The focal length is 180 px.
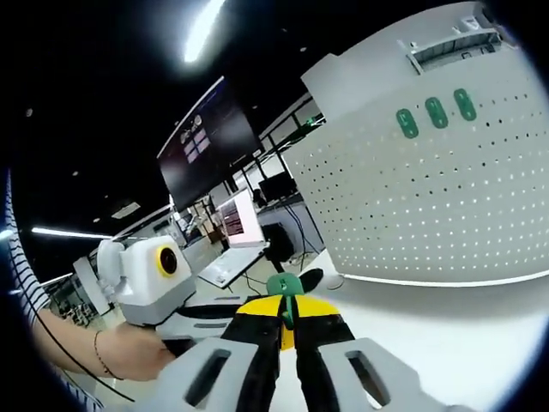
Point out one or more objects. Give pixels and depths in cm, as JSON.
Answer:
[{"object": "dark wall screen", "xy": [206, 137], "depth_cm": 61.2}, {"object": "green mounting plate", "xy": [284, 287], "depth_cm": 11.9}, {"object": "laptop", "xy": [232, 245], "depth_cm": 91.6}]

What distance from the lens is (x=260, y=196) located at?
342.2cm

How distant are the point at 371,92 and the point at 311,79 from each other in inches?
41.04

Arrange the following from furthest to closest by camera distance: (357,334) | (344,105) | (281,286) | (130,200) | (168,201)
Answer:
(168,201) → (130,200) → (344,105) → (357,334) → (281,286)

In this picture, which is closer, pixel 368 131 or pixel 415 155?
pixel 415 155

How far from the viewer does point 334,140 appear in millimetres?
309

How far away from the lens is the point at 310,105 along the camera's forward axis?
3.44 metres

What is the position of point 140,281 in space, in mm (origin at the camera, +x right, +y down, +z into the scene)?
(-105, 51, 93)

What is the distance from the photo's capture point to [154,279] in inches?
4.05

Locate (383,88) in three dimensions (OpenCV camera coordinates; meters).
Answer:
(1.373, -1.726, 1.850)

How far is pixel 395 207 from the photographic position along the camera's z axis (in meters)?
0.28

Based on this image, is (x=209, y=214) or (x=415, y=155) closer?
(x=415, y=155)

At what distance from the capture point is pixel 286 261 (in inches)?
100.34

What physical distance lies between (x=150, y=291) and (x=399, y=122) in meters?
0.34

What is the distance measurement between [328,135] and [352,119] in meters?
0.06

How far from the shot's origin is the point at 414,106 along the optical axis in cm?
17.5

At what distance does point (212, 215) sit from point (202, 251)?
89.4 centimetres

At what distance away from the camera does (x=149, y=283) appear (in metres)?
0.10
